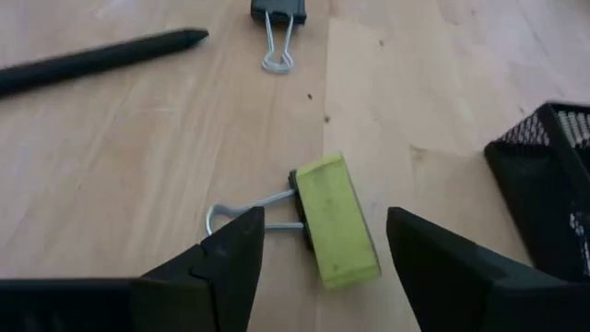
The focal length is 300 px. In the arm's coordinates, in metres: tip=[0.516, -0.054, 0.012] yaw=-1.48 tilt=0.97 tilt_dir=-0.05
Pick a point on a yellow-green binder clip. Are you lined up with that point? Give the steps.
Yellow-green binder clip: pixel (335, 219)
Going straight down, the gripper lands at: (325, 218)
Gap right in the picture: about 0.002 m
Gap up in the picture: about -0.002 m
Picture right, in the arm's axes = (cos(yaw), sin(yaw)) = (cos(-1.48), sin(-1.48)) = (0.091, -0.996)
Picture up, in the arm's axes = (-sin(yaw), cos(yaw)) = (0.996, 0.091)
Move = gap right * picture right + gap up * picture up = 0.002 * (0.091, -0.996) + (-0.002) * (0.996, 0.091) = (-0.002, -0.002) m
Goal = tip + move = (0.516, -0.054) + (-0.002, -0.002) = (0.514, -0.056) m
Length of the move = sqrt((-0.002)^2 + (-0.002)^2) = 0.003 m
Lined up (within 0.02 m)? 0.003 < 0.02, so yes
